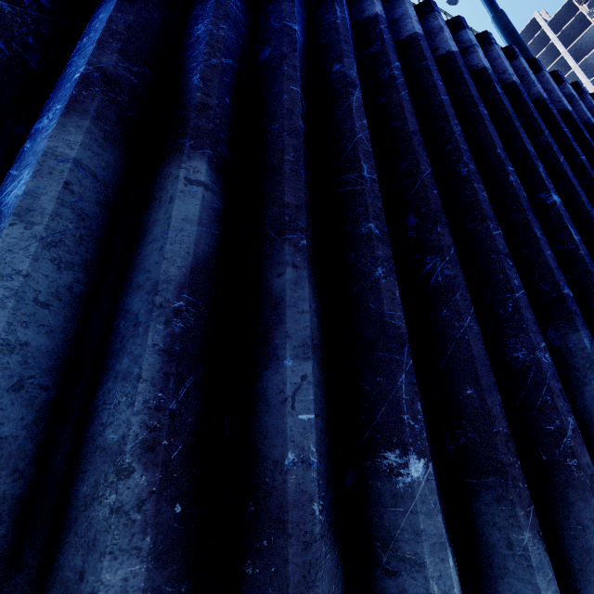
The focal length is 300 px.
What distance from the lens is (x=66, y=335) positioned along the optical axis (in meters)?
1.04

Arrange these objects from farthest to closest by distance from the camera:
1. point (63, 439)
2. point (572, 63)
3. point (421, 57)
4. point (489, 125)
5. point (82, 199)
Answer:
point (572, 63) > point (421, 57) > point (489, 125) > point (82, 199) > point (63, 439)

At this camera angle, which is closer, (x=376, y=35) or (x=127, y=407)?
(x=127, y=407)

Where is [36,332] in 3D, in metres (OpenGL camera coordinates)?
(-0.85, -0.12, -0.96)

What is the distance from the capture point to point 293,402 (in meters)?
1.10

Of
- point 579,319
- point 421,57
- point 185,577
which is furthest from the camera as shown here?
point 421,57

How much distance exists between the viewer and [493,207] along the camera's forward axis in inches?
97.0

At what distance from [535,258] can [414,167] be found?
1130 millimetres

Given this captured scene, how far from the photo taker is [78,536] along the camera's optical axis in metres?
0.82

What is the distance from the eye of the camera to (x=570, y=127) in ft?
12.7

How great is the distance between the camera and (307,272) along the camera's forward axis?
54.0 inches

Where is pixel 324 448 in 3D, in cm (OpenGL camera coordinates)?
(10, -57, -112)

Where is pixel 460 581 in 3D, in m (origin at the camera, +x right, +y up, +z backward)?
(0.65, -1.13, -1.18)

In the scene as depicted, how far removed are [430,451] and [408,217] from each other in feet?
4.55

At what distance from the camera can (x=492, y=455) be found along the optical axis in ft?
4.37

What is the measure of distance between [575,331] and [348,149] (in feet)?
6.22

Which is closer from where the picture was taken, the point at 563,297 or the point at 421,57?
the point at 563,297

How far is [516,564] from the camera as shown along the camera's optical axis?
3.85 feet

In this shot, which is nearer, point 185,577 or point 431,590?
point 185,577

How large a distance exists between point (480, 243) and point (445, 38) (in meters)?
3.03

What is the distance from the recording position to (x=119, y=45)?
1554 millimetres

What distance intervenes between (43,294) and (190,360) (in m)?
0.53

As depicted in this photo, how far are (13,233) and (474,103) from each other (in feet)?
12.3
